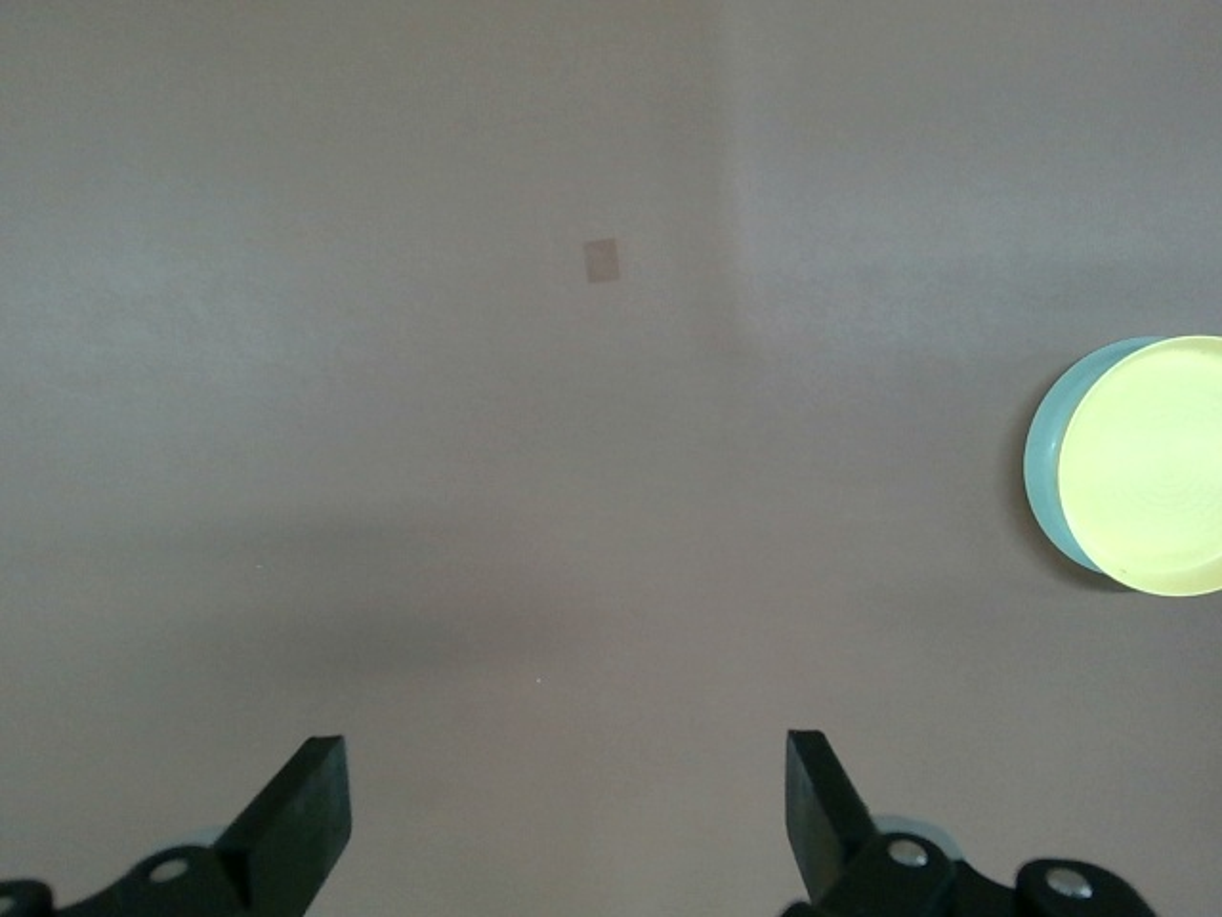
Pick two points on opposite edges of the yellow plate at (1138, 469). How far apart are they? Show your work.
Physical size ≈ 17.5 cm
Edge pixels: (1139, 350), (1139, 589)
Size in pixels = 589 − 350 = 239 px
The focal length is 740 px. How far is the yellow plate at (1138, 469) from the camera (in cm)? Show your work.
Depth = focal length × physical size ÷ size in pixels = 740 × 17.5 ÷ 239 = 54.2 cm
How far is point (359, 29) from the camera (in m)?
0.516
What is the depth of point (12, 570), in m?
0.557
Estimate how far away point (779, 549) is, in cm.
55.8
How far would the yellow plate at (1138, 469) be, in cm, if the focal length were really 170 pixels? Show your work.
Depth = focal length × physical size ÷ size in pixels = 170 × 17.5 ÷ 239 = 12.4 cm
